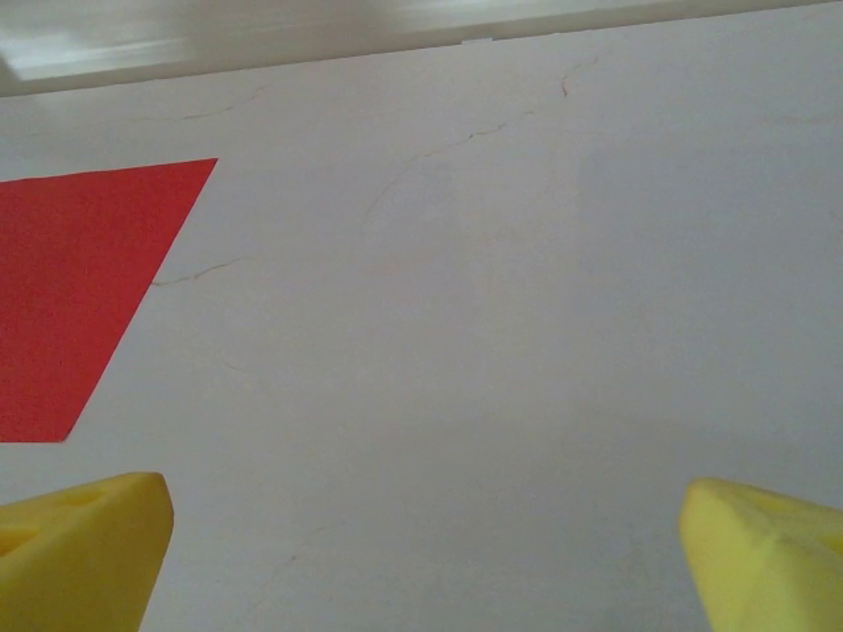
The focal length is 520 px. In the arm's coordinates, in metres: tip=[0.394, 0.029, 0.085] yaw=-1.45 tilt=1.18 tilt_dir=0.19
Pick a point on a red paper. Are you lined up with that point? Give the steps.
Red paper: pixel (86, 237)
Going straight down, the gripper lands at: (464, 593)
Error right in the image: about -0.210 m
Error up in the image: about 0.188 m
Image right, in the arm's axes = (cos(yaw), sin(yaw)) = (cos(-1.45), sin(-1.45)) = (0.121, -0.993)
Image up, in the arm's axes = (-sin(yaw), cos(yaw)) = (0.993, 0.121)
Move = error right * image right + error up * image up = -0.210 * (0.121, -0.993) + 0.188 * (0.993, 0.121) = (0.161, 0.231) m
Goal = tip + move = (0.394, 0.029) + (0.161, 0.231) = (0.555, 0.260) m
Length of the move = sqrt(0.161^2 + 0.231^2) = 0.282 m
Lined up (within 0.02 m)? 0.282 >= 0.02, so no
